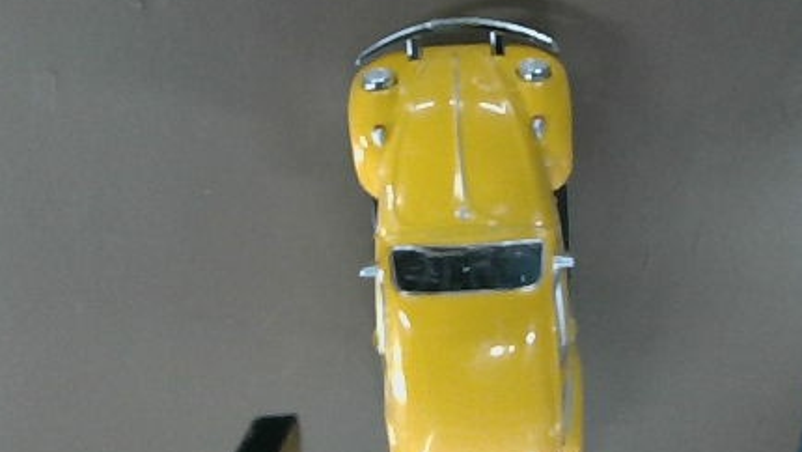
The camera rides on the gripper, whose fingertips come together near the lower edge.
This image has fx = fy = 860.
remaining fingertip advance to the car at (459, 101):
0.021 m
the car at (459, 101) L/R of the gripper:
Left
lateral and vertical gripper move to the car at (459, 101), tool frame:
0.019 m left, 0.061 m up
